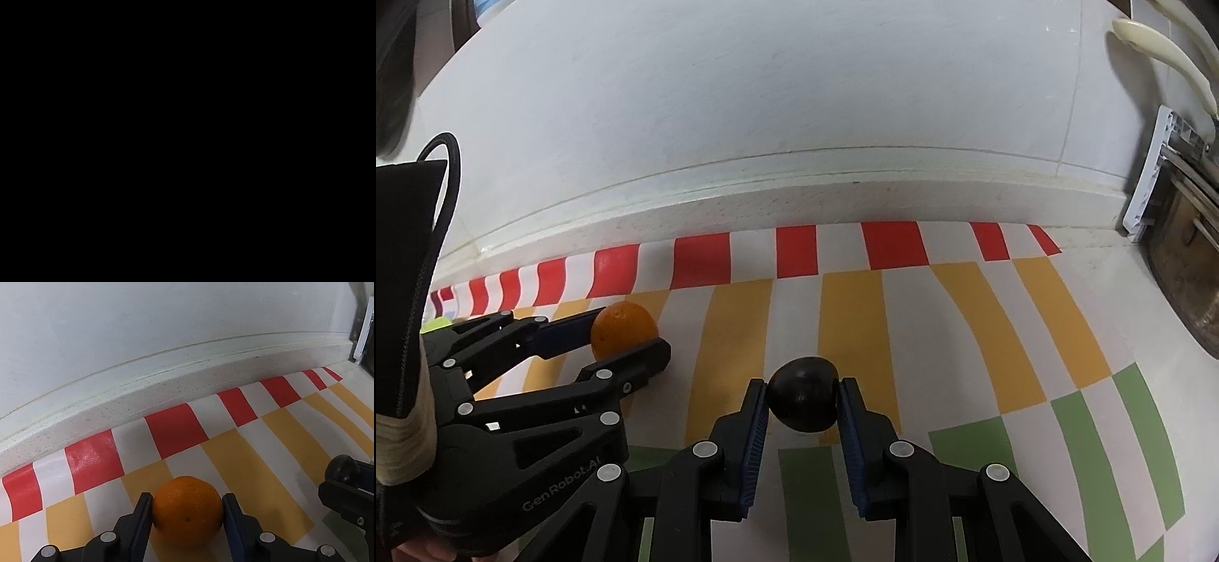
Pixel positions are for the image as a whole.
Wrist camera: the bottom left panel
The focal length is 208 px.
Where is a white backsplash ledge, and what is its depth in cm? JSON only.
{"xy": [156, 385], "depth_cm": 16.5}
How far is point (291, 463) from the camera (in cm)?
15.7
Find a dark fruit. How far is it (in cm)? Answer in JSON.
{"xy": [342, 468], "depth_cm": 10.3}
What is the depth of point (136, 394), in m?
0.161
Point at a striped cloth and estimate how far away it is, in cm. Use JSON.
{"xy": [284, 426], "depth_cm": 18.6}
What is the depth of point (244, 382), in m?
0.211
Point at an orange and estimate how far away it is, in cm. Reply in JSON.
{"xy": [188, 510], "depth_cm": 9.9}
